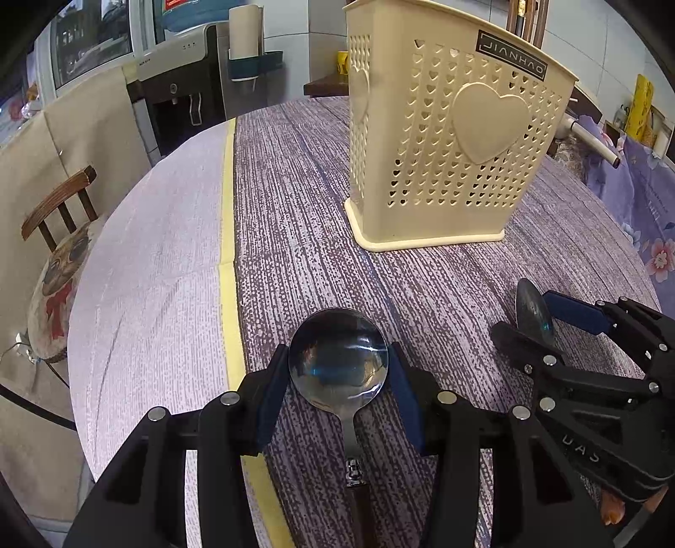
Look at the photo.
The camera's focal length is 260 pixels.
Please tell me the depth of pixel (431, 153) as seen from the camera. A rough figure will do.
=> about 0.12 m
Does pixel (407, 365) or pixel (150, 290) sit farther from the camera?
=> pixel (150, 290)
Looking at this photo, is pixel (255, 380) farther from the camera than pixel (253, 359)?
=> no
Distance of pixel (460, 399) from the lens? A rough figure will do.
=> about 0.07 m
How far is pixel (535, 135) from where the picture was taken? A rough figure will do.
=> about 0.11 m
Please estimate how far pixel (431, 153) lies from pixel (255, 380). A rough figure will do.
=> about 0.14 m
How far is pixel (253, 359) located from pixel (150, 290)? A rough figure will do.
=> about 0.10 m
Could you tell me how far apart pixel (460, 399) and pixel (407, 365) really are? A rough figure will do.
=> about 0.03 m
